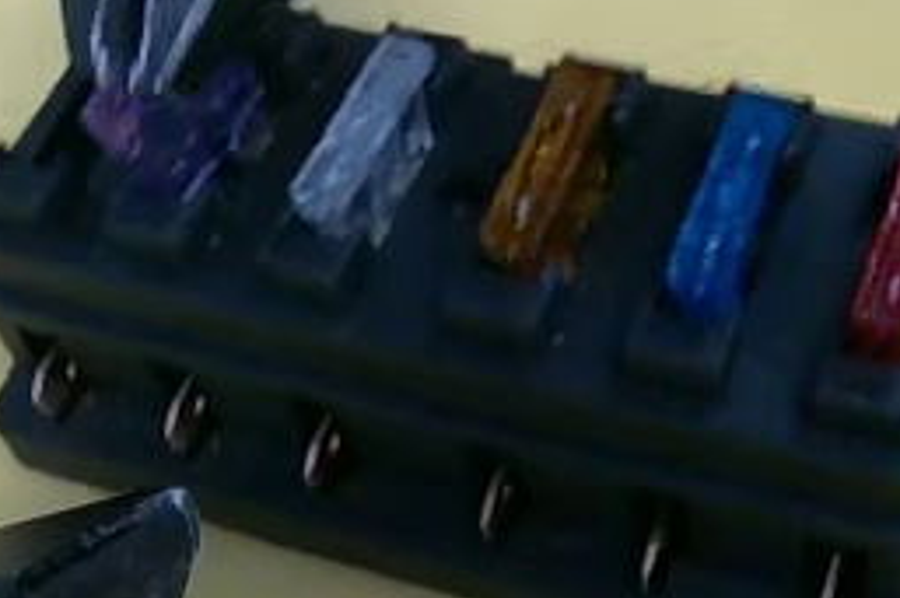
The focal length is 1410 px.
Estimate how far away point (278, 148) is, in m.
0.133
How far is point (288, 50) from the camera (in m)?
0.136
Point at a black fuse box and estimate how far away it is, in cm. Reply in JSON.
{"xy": [758, 501], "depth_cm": 11.7}
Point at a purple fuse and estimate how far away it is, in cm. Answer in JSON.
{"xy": [166, 141], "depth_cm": 12.9}
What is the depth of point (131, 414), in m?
0.144
